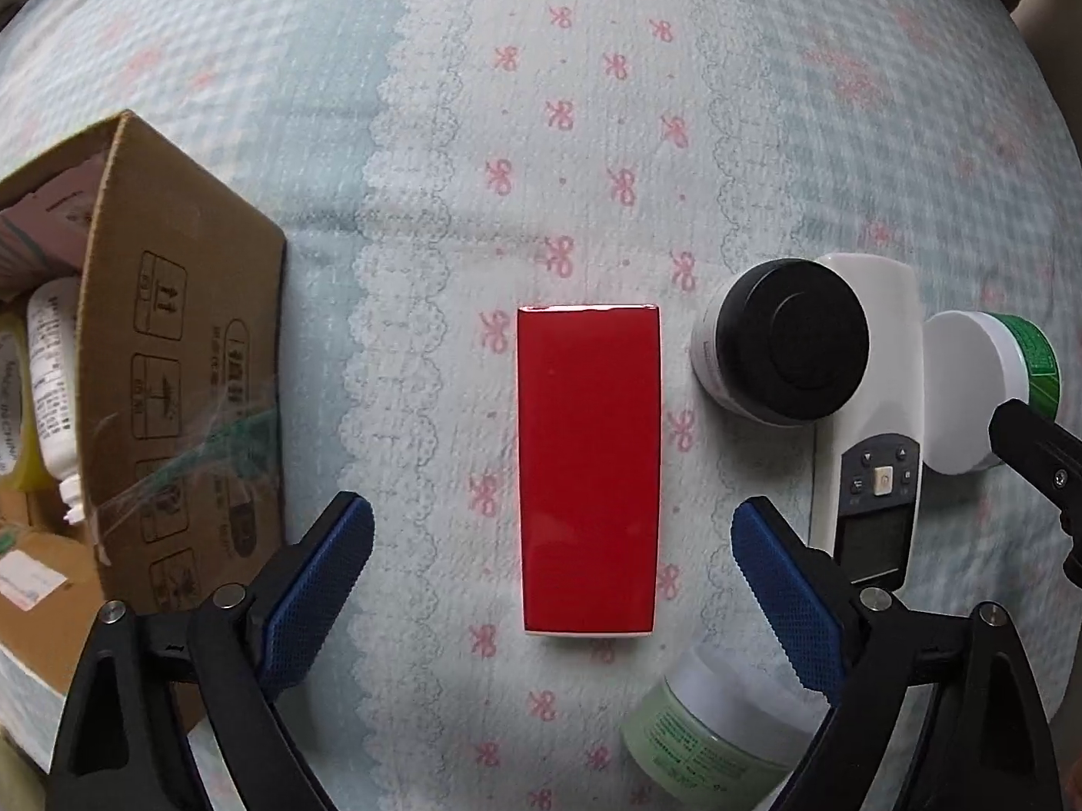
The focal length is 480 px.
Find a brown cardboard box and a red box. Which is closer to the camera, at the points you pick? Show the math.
Brown cardboard box: at (180, 282), depth ≈ 10.1 cm
Red box: at (586, 362), depth ≈ 13.4 cm
Comparison: 10.1 < 13.4
Closer to the camera: brown cardboard box
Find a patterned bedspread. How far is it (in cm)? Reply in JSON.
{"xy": [479, 109], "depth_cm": 17.5}
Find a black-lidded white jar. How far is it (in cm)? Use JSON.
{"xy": [778, 341], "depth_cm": 12.9}
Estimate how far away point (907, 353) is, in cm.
16.1
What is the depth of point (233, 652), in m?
0.05
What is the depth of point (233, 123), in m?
0.17
